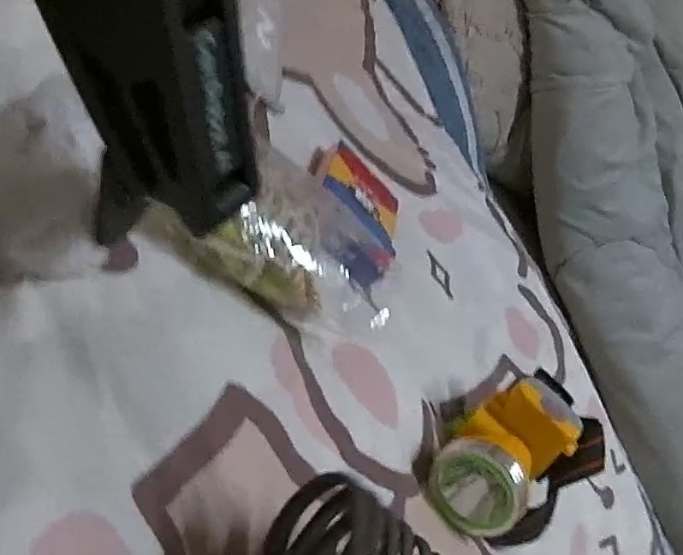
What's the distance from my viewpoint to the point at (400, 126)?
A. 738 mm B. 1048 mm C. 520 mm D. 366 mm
C
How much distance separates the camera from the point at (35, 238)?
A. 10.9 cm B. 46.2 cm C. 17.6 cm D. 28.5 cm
C
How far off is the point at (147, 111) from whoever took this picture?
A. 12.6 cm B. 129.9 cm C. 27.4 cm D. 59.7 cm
A
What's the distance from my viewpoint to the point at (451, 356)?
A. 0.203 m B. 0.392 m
B
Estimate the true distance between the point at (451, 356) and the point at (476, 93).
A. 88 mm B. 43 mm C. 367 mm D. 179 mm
C
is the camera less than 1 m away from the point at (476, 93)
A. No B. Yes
B
